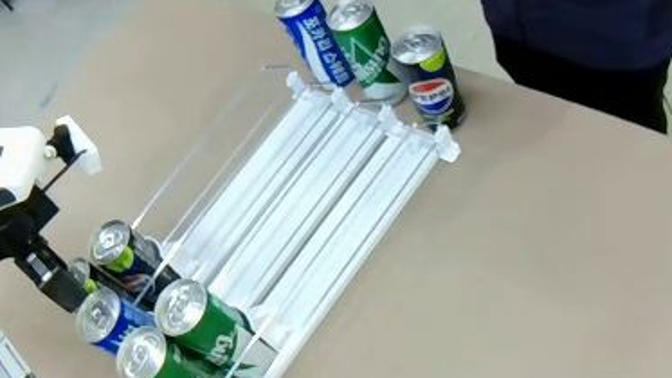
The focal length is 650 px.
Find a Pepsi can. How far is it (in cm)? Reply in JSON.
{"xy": [420, 58], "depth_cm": 60.9}
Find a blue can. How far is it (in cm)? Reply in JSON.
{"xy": [299, 9], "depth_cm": 68.1}
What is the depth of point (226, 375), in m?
0.573
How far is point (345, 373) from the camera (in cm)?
59.9
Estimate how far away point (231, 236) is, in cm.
71.7
